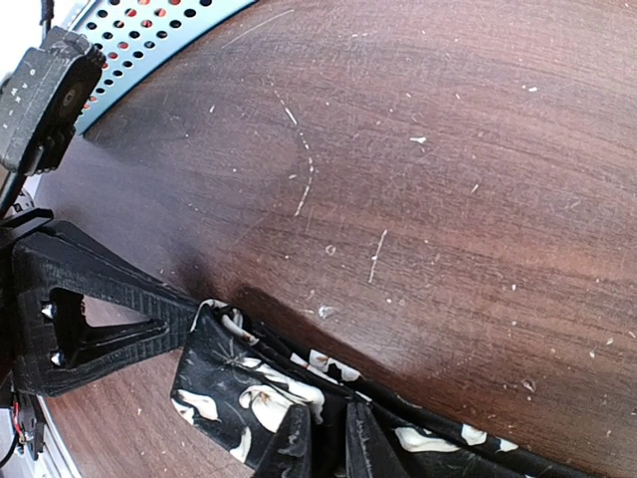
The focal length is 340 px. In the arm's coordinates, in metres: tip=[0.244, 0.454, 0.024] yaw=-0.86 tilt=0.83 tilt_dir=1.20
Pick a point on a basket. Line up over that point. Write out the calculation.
Basket: pixel (150, 30)
Going straight down, the gripper lands at: (328, 418)
Gap right in the picture ≈ -0.123 m
Gap up in the picture ≈ 0.226 m
Picture right, in the arm's axes = (cos(yaw), sin(yaw)) = (cos(-0.86), sin(-0.86)) = (0.652, -0.758)
Picture up, in the arm's axes = (-sin(yaw), cos(yaw)) = (0.758, 0.652)
Move = gap right × picture right + gap up × picture up = -0.123 × (0.652, -0.758) + 0.226 × (0.758, 0.652) = (0.091, 0.241) m
Target = tip + move = (0.244, 0.454) + (0.091, 0.241) = (0.335, 0.695) m
Length of the move = √(0.091² + 0.241²) = 0.258 m
Lined up before moving (within 0.02 m)? 0.258 ≥ 0.02, so no
